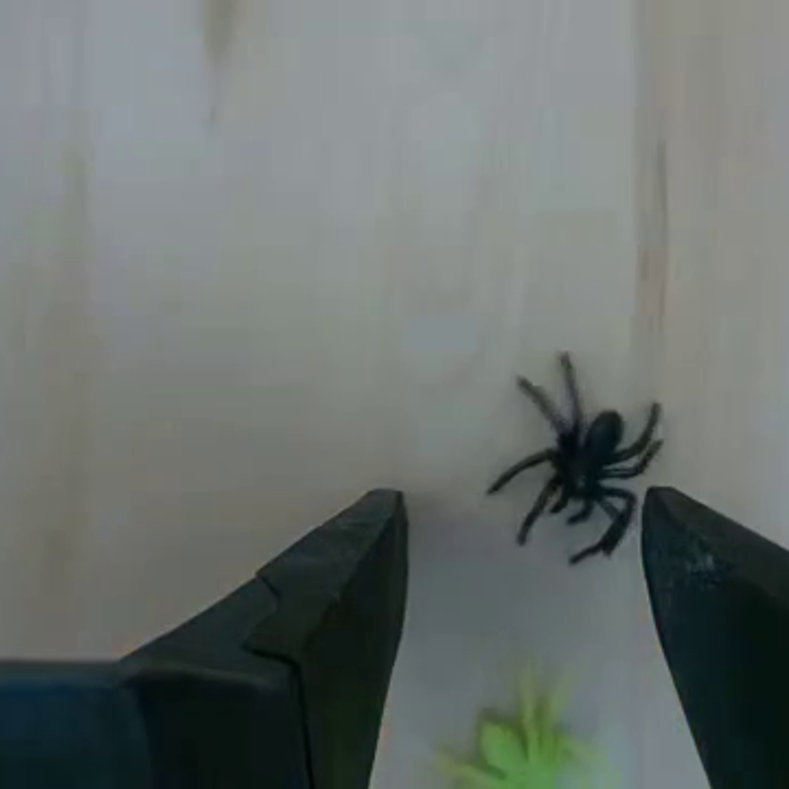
Query: What forward distance along the gripper's axis separates the fingertips from the black plastic spider?
Result: 2.4 cm.
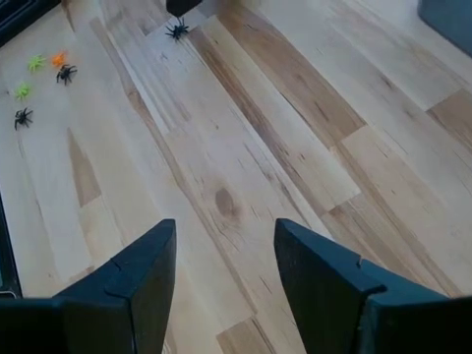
Query: What forward distance along the gripper's axis separates the fingertips from the black spider at pixel (x=179, y=29)?
Result: 35.9 cm.
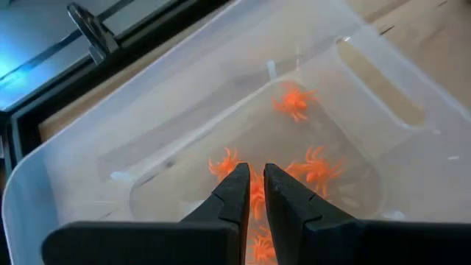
Query: What forward distance along the gripper's axis separates the fingertips from the tiny orange plastic spider at pixel (x=257, y=190)?
Result: 5.3 cm.
